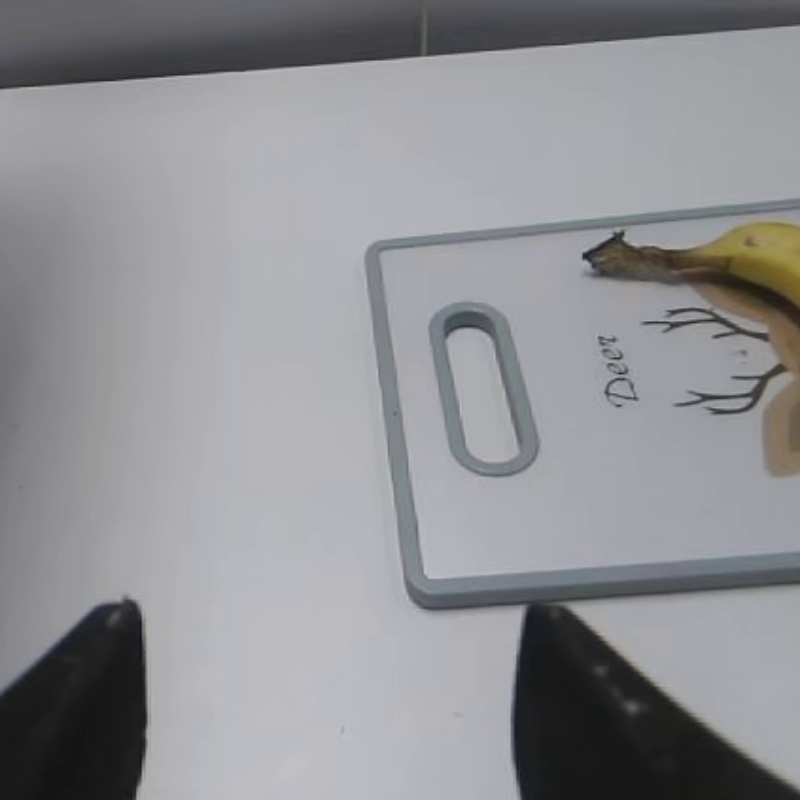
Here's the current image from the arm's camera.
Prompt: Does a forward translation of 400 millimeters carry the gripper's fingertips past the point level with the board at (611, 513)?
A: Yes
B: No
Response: A

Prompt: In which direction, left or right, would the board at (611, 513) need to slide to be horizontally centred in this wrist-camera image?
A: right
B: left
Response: B

